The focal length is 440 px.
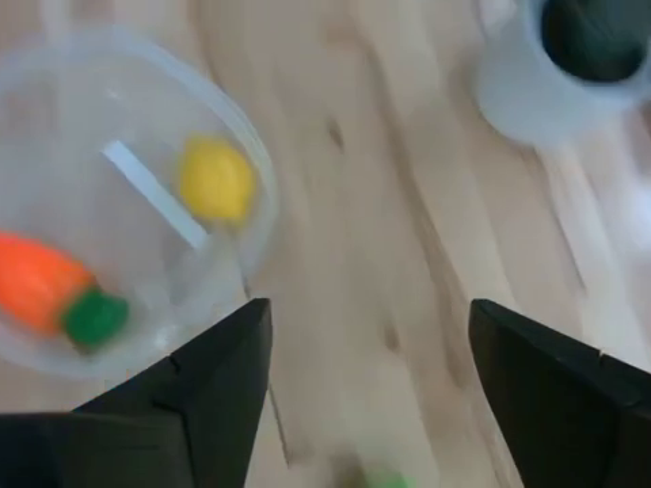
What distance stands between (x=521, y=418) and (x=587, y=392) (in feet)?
0.073

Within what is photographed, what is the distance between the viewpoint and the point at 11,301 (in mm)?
224

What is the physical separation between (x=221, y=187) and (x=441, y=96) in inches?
7.23

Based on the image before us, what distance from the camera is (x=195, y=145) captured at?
0.256 m

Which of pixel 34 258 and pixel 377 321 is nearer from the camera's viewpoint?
pixel 34 258

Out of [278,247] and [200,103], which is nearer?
[200,103]

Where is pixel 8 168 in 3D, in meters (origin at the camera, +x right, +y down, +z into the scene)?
(-0.190, -0.045, 0.269)

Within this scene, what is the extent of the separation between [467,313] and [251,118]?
0.199m

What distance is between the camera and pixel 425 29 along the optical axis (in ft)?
1.105

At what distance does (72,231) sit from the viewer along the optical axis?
0.269m

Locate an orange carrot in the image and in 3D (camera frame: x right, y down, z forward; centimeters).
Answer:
(25, 277), at (-15.1, 1.7, 22.5)

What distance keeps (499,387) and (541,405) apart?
0.015m

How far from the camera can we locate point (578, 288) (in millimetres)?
312

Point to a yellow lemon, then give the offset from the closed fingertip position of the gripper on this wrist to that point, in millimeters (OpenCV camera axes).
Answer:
(217,178), offset (-74, -54, 138)

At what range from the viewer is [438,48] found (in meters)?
0.335

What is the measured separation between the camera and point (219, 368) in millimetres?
71

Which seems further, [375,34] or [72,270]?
[375,34]

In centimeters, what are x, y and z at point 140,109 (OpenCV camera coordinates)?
(-12.0, -8.8, 28.9)

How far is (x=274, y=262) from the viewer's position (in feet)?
0.938
